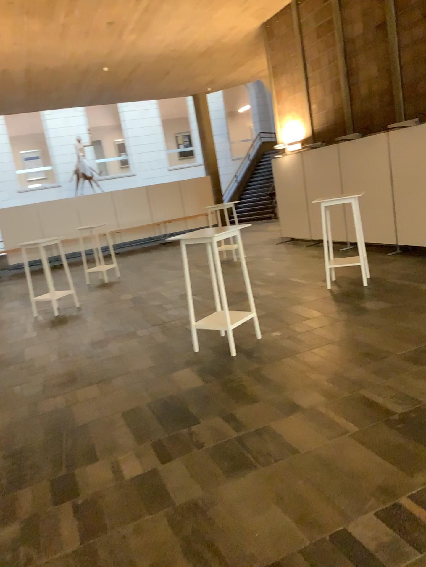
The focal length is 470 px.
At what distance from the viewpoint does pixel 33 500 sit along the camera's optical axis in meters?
2.73

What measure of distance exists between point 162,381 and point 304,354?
1.27 m

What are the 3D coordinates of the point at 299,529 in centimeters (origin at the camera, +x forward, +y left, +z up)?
(215, -40, -115)

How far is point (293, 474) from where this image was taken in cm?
255

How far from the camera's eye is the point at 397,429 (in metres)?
2.78

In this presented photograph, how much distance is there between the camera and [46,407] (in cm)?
395

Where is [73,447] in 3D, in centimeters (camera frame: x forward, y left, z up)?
(323, 95, -117)

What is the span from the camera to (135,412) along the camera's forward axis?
11.8 ft

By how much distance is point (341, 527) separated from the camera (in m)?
2.12

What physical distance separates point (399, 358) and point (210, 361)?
1.64 metres

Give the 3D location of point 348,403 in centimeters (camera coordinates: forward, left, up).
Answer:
(319, -92, -85)

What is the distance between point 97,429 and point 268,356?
1.62 metres

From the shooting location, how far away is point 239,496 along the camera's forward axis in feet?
8.02

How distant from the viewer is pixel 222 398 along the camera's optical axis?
11.8 ft

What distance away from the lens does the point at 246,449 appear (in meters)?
2.86

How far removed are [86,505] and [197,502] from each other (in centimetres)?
63

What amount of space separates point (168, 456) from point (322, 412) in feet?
3.43
